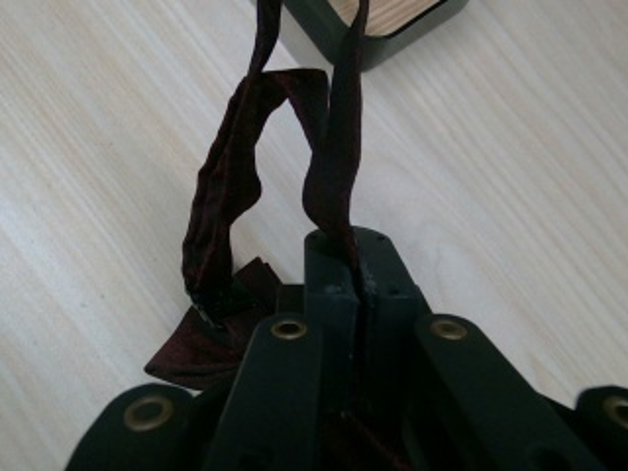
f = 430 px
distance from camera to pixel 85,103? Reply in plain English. The z-distance from the camera to pixel 85,103 is 18.7 centimetres.
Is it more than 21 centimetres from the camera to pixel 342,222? no
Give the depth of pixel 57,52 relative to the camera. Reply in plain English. In camera coordinates, pixel 57,52 has a depth of 18.8 centimetres.
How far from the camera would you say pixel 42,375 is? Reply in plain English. Pixel 42,375 is at a depth of 16.7 centimetres.
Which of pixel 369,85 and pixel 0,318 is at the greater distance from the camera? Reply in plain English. Looking at pixel 369,85 and pixel 0,318, the one further back is pixel 369,85.
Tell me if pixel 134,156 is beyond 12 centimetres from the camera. yes
